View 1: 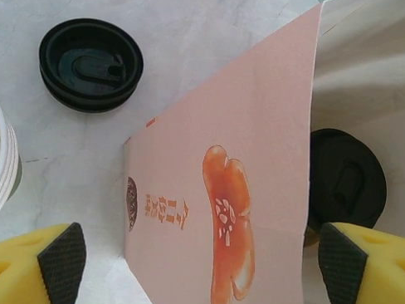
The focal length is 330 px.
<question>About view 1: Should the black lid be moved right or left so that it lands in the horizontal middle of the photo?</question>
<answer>right</answer>
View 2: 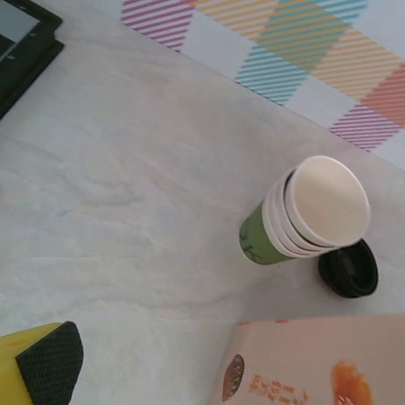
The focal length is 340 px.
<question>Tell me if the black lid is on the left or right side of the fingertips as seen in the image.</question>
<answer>right</answer>
